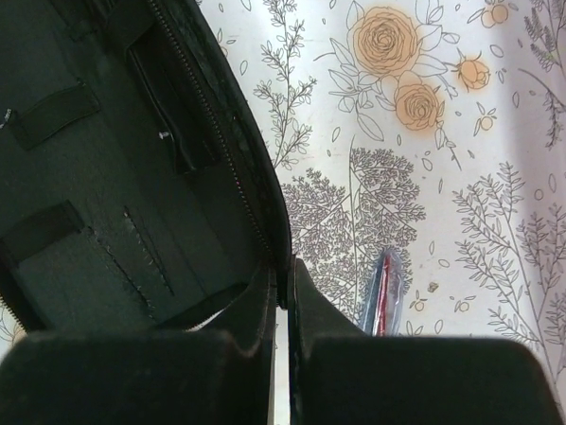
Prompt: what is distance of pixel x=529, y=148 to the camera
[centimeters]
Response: 22.1 centimeters

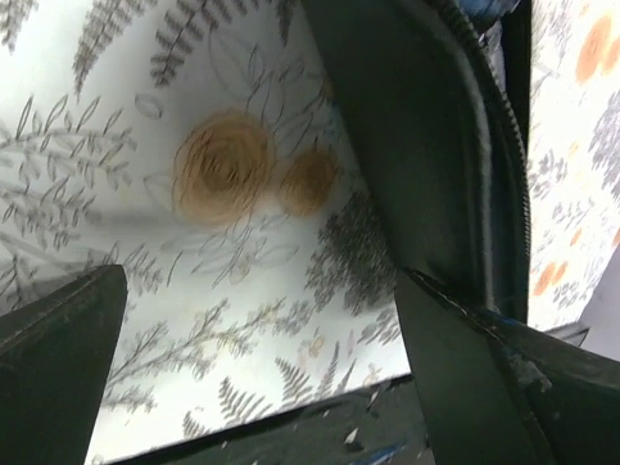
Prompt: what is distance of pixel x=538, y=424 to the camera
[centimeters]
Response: 7.7 centimeters

